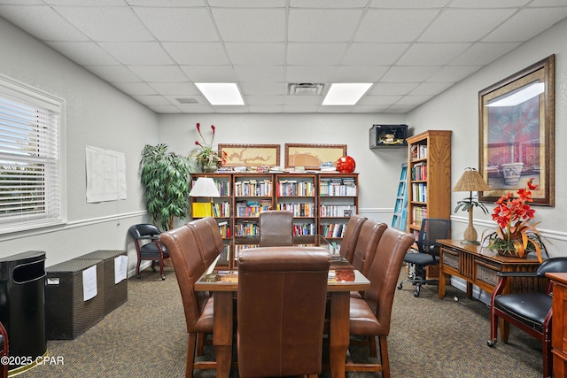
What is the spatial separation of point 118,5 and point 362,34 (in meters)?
2.11

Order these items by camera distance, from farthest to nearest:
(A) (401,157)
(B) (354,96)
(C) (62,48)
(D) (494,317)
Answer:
(A) (401,157), (B) (354,96), (C) (62,48), (D) (494,317)

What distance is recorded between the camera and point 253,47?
3092mm

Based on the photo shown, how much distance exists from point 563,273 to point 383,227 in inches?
45.1

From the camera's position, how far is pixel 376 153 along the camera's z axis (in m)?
5.80

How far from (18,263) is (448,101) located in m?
5.22

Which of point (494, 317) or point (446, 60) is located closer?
point (494, 317)

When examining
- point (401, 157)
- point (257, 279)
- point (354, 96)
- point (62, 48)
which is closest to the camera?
point (257, 279)

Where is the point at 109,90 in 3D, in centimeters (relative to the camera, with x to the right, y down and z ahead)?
(-238, -134, 411)

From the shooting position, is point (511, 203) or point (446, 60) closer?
point (511, 203)

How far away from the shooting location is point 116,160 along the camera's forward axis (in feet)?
13.9

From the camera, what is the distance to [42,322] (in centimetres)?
239

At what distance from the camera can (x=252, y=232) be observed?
5.32m

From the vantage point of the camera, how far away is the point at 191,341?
2023mm

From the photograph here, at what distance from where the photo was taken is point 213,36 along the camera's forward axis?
9.41ft

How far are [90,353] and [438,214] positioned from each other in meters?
4.34

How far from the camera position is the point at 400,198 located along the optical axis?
18.6 ft

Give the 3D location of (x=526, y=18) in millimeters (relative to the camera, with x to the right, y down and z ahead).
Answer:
(2097, -1475, 2592)

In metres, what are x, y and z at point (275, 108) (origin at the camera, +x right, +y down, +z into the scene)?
(-0.15, -1.44, 5.37)

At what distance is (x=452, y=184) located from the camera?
14.2 ft

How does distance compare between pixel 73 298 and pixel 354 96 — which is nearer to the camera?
pixel 73 298

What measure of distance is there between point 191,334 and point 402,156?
199 inches

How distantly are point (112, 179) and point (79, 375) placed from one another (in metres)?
2.60
